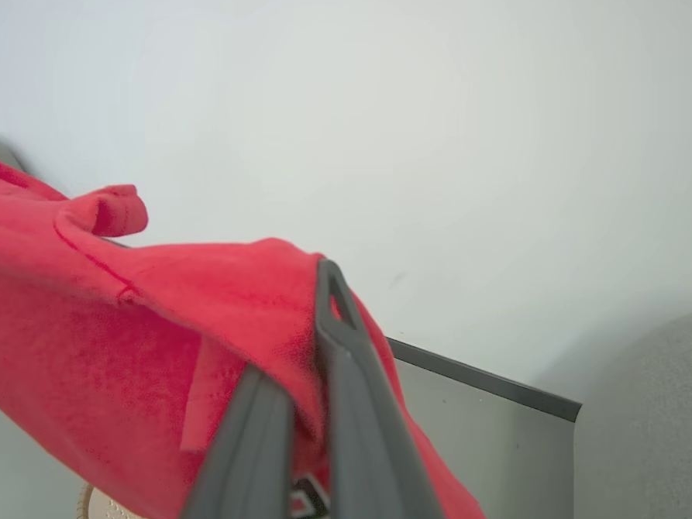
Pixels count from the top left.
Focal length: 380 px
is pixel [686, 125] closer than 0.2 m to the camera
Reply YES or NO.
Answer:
NO
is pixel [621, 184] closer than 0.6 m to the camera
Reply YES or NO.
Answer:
YES
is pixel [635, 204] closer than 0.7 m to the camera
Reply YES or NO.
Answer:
YES
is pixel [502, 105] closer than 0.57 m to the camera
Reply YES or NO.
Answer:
YES
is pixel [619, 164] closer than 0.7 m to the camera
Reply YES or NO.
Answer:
YES
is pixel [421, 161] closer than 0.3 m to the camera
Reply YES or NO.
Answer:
NO
